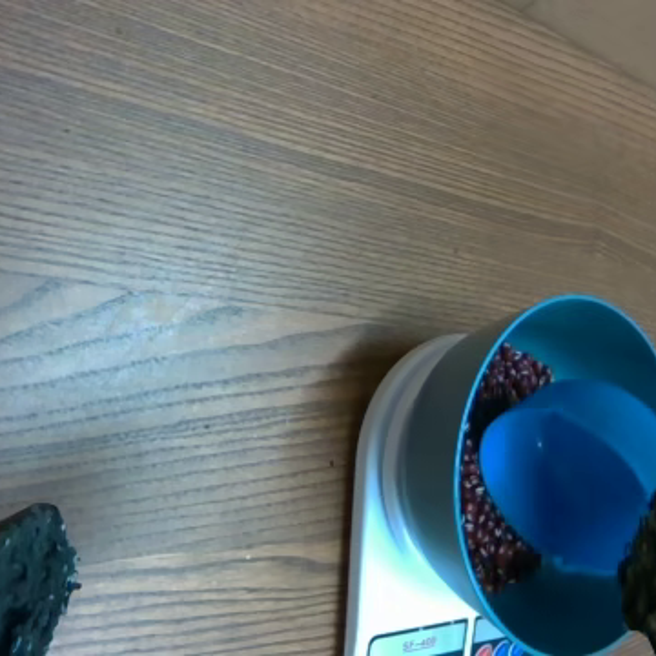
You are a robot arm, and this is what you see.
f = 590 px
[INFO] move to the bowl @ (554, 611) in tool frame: Right by 9.9 cm; down by 18.7 cm; forward by 13.5 cm.
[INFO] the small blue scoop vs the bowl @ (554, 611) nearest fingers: The small blue scoop.
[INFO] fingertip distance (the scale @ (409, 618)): 24.8 cm.
